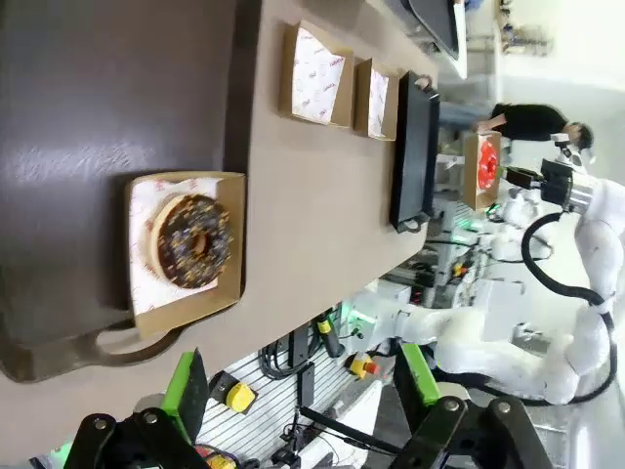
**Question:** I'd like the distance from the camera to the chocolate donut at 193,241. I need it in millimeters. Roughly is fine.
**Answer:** 325 millimeters

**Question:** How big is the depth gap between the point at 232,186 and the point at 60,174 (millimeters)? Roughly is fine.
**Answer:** 129 millimeters

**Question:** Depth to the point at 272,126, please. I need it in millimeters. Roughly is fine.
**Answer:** 435 millimeters

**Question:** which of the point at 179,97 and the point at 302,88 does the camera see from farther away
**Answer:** the point at 302,88

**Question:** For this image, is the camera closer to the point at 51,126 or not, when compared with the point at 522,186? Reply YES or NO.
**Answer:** YES

